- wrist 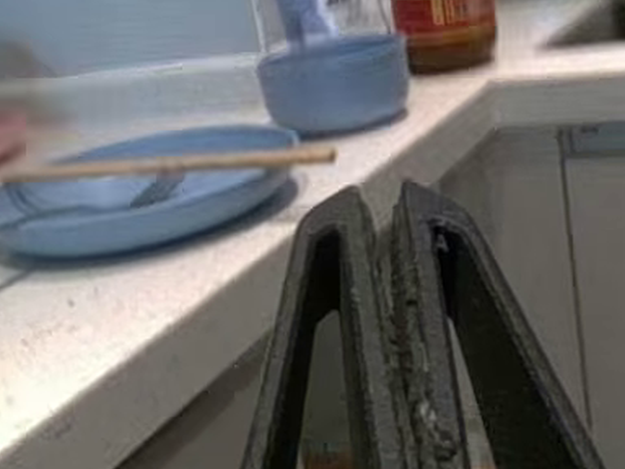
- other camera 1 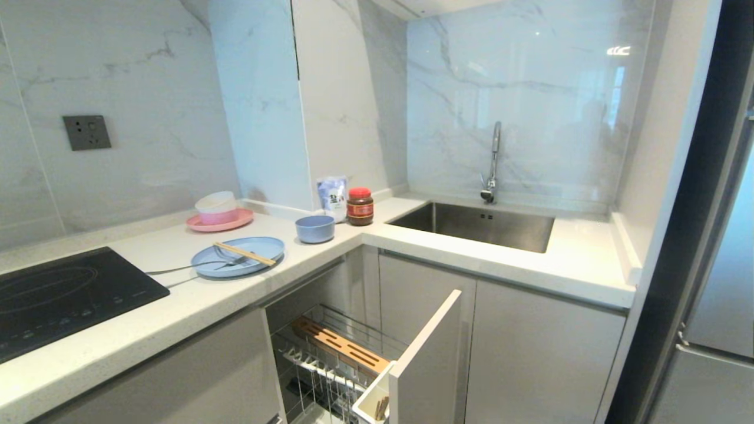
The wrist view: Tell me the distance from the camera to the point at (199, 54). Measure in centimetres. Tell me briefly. Roughly 93.0 centimetres from the viewpoint.
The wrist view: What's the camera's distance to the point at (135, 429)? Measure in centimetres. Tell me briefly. Looks like 44.5 centimetres.
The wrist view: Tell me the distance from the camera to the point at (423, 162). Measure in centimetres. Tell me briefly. Around 72.5 centimetres.
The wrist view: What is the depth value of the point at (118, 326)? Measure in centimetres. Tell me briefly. Maybe 47.5 centimetres.
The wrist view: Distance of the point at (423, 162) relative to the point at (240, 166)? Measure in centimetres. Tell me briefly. They're about 18.6 centimetres apart.
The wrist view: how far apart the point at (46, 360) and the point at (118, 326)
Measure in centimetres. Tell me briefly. About 3.8 centimetres.
